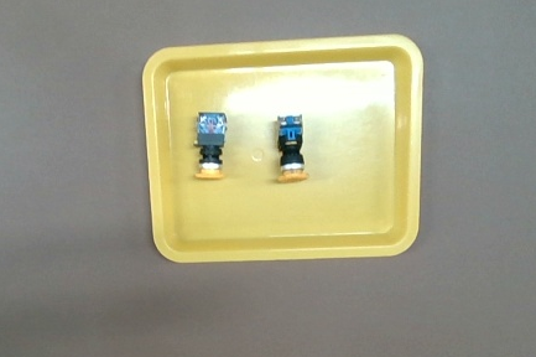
Q1. How much is the width of the yellow tray at <354, 87>?
A1. 33.1 cm

